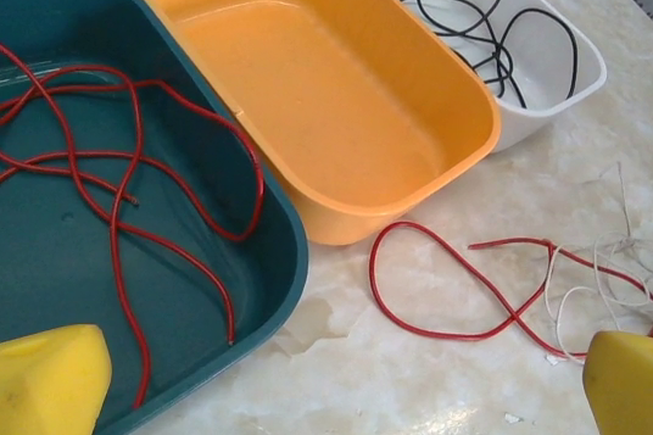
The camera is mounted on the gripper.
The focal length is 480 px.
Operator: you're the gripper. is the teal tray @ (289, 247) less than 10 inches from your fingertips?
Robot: Yes.
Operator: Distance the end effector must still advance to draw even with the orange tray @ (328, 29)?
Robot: 34.3 centimetres.
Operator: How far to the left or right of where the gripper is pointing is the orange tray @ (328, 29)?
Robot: Left by 1.5 centimetres.
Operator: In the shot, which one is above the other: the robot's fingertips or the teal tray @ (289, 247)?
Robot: The teal tray @ (289, 247).
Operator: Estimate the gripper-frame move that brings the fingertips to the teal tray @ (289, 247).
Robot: Left by 2.7 centimetres; down by 5.6 centimetres; forward by 11.8 centimetres.
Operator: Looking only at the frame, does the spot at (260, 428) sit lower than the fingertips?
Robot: Yes.
